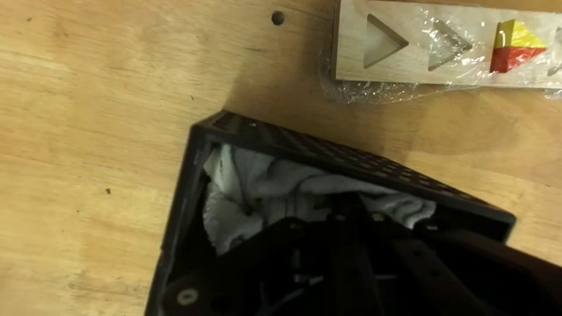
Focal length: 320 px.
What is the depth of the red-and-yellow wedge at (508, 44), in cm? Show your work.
Physical size ~ 3.3 cm
Edge pixels: (497, 24), (520, 64)
Size in the image = sqrt((520 - 497)**2 + (64 - 24)**2) = 46 px
Depth = focal length * physical size / size in the image = 320 * 3.3 / 46 = 23.0 cm
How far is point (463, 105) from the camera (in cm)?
25.8
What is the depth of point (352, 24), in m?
0.218
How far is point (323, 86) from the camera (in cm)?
24.0
